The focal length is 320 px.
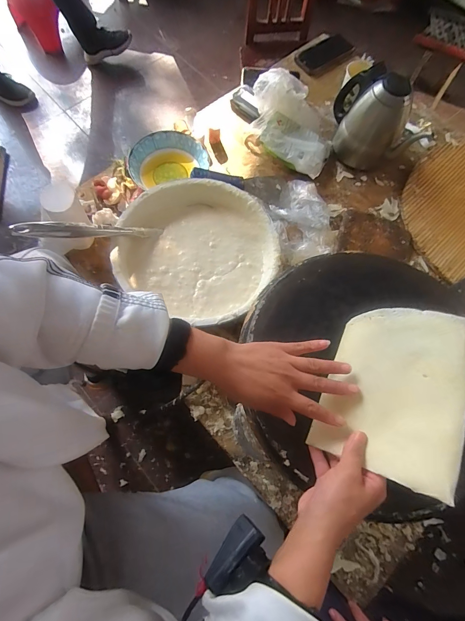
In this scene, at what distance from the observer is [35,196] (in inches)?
48.01

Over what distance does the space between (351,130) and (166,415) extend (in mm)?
913

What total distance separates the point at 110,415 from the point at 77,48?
1708 mm

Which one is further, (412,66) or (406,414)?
(412,66)

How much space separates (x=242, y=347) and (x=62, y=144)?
1.39 m

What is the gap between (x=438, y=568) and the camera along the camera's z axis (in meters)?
0.91

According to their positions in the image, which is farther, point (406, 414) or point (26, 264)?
point (406, 414)

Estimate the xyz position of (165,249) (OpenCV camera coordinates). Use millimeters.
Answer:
(-127, -113, 589)

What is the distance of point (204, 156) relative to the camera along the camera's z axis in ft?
2.32

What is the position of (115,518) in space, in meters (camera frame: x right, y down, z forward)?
(-0.180, 0.318, 0.458)

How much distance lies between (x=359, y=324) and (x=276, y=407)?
149 mm

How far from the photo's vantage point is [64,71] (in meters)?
1.59

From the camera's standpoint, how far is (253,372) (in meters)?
0.37

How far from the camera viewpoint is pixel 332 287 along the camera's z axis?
49.8 cm

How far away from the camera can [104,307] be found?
316mm

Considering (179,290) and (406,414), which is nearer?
(406,414)

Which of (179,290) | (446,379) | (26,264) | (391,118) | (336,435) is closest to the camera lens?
(26,264)

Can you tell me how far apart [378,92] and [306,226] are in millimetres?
296

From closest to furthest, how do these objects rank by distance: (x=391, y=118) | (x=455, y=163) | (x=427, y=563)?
(x=391, y=118)
(x=455, y=163)
(x=427, y=563)

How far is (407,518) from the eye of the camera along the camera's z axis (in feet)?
1.32

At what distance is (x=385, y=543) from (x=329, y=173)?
740mm

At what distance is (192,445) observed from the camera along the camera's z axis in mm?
965

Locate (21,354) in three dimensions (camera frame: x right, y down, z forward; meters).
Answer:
(-0.218, 0.046, 0.308)
